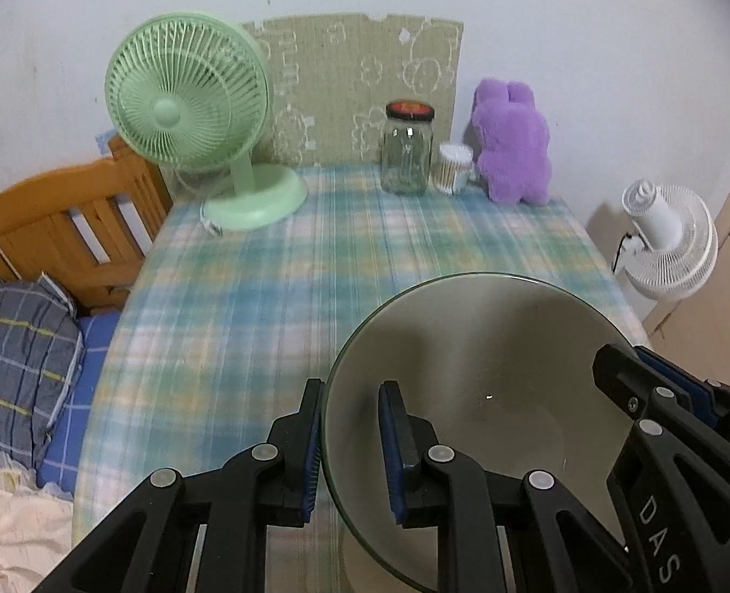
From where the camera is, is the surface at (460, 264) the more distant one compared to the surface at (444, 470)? Yes.
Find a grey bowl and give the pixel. (487, 401)
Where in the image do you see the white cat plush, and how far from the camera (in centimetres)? Can't see any white cat plush.
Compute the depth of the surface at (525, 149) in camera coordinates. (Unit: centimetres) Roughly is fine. 45
